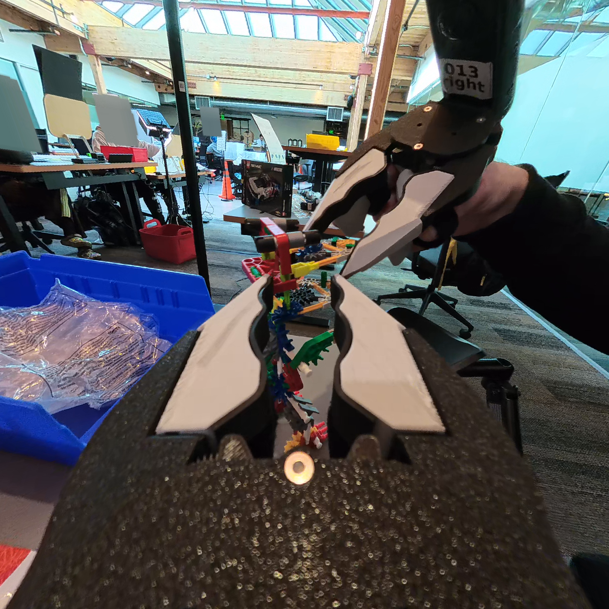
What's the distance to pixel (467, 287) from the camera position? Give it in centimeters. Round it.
Looks like 144 centimeters.

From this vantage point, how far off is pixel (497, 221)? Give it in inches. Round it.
Approximately 9 inches.

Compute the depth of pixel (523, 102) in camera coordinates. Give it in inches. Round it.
It's roughly 98 inches from the lens.

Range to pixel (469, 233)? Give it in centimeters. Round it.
Somewhere near 25 centimeters.

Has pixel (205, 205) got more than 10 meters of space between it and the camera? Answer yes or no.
no

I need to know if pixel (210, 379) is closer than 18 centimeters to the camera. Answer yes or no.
yes

